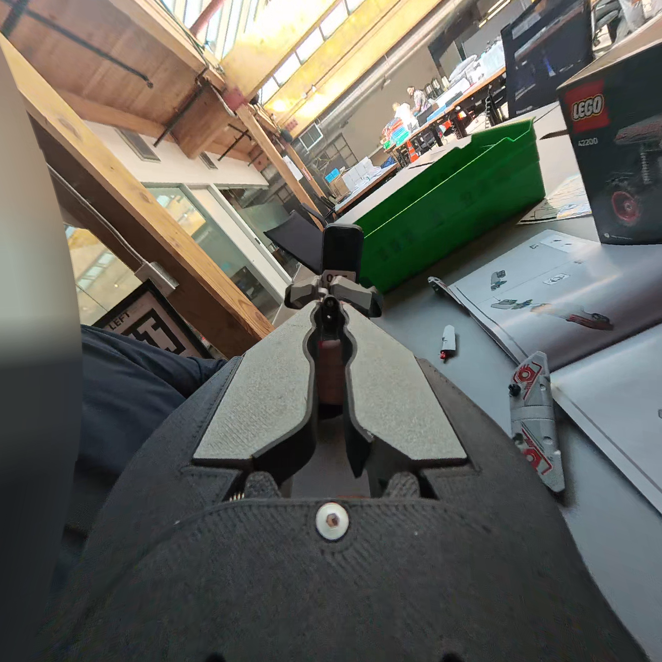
(1) How far is the spot at (638, 378) from me, looking through this camera?
Solution: Roughly 6.2 inches from the viewpoint.
(2) So how far away from us is the spot at (360, 297) in this picture?
Solution: That's 7.6 inches.
(3) At what distance from the camera does the spot at (540, 246) appear?
Solution: Maybe 12.3 inches.
(4) Camera distance of the spot at (46, 50)?
Solution: It's roughly 97.4 inches from the lens.
(5) Need depth of the spot at (554, 97) from the camera.
Solution: It's 46.0 inches away.
(6) Say the depth of the spot at (138, 297).
Solution: The depth is 31.0 inches.
(7) How far is the spot at (48, 36) from me, looking through this camera?
Solution: About 94.5 inches from the camera.
